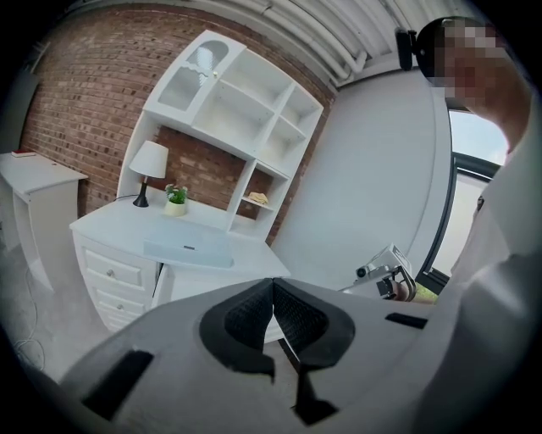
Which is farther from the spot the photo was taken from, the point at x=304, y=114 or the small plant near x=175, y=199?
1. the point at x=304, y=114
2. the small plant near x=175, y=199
1. the point at x=304, y=114

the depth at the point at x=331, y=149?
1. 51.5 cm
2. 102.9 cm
2. 102.9 cm

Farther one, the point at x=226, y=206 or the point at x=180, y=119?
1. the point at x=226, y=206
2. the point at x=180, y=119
1. the point at x=226, y=206

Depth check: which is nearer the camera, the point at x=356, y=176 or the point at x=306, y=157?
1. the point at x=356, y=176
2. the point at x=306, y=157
1. the point at x=356, y=176

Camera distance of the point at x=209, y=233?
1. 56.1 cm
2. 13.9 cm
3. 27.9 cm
1. 56.1 cm

